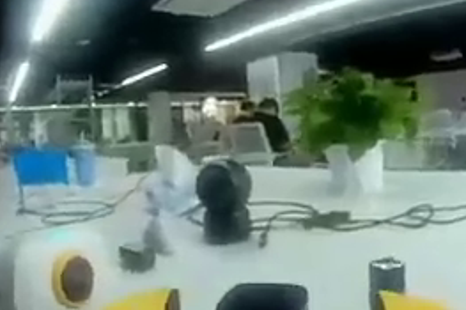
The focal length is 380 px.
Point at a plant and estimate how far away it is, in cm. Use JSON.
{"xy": [349, 108], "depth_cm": 85.9}
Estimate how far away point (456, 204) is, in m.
0.681
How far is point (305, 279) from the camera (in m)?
0.423
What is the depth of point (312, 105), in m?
0.894
